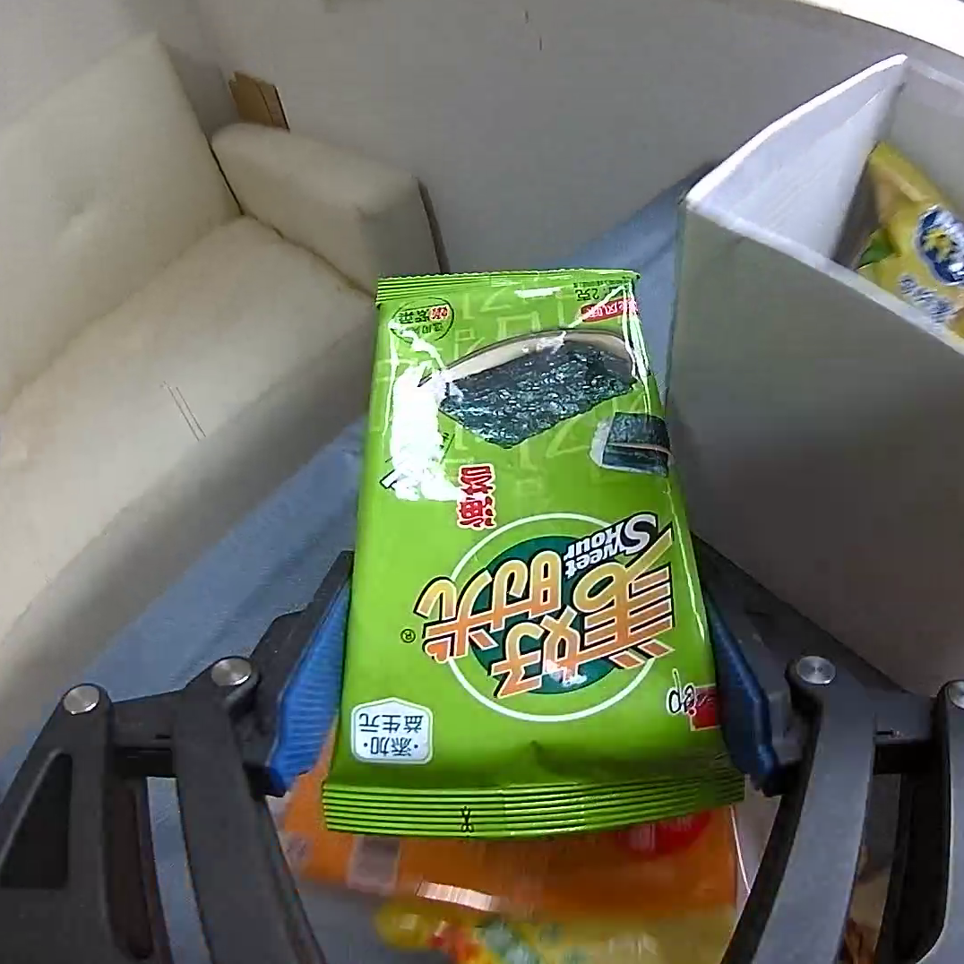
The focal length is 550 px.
Question: Which is the more faraway one, the white storage box seen at column 869, row 481 or the cream sofa seen at column 107, row 318?
Answer: The cream sofa

Question: What's the grasp width for the green seaweed snack bag seen at column 519, row 534? Answer in inches.
Answer: About 2.6 inches

Question: Please determine how far apart the white storage box seen at column 869, row 481 and the green seaweed snack bag seen at column 519, row 534 are. Answer in inches.
Answer: About 3.0 inches

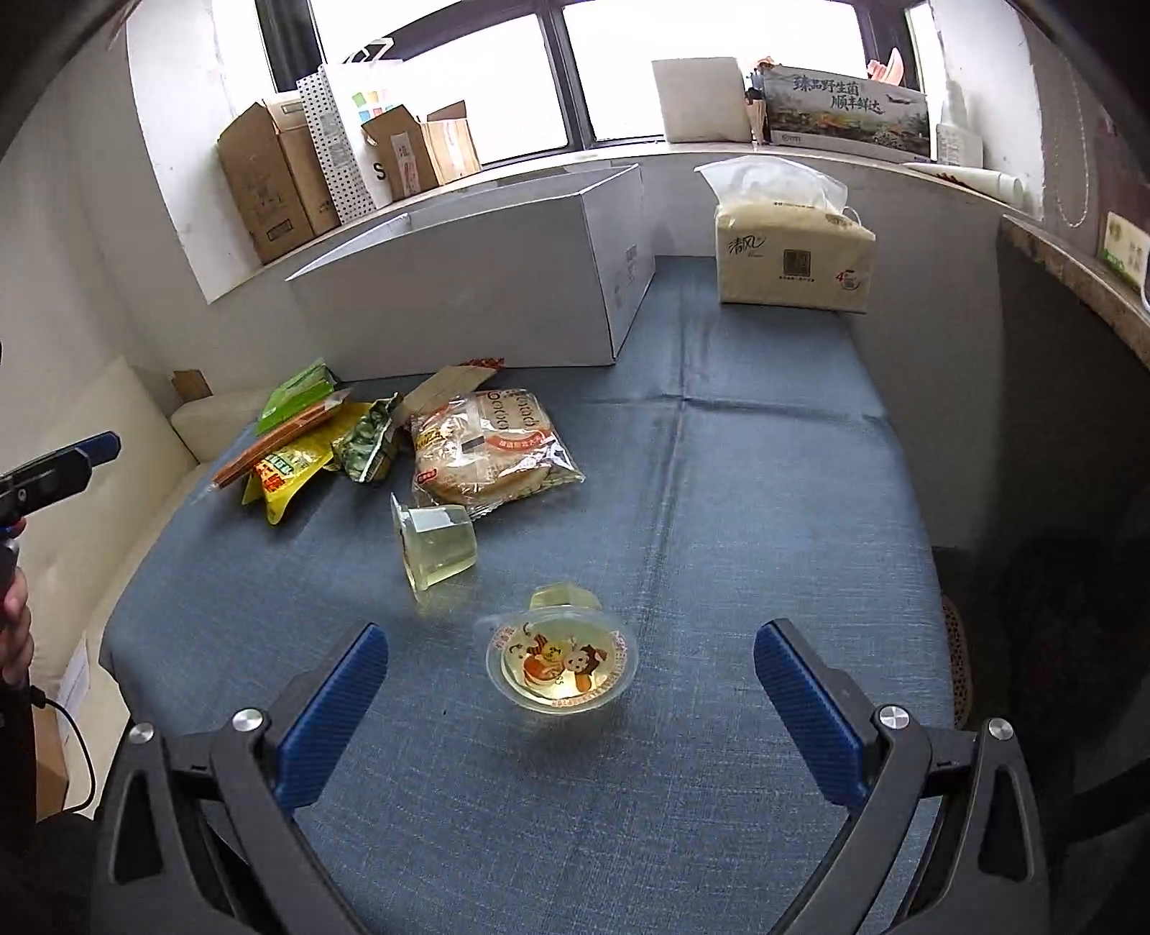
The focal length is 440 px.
Question: Which is the more faraway one, the small jelly cup seen at column 561, row 666 or the blue cloth seen at column 755, row 468?
Answer: The blue cloth

Question: What's the grasp width for the bread packet seen at column 489, row 447? Answer in inches.
Answer: About 3.1 inches

Question: Please determine how far apart the blue cloth seen at column 755, row 468 and the small jelly cup seen at column 561, row 666 are. Answer in inches.
Answer: About 5.3 inches

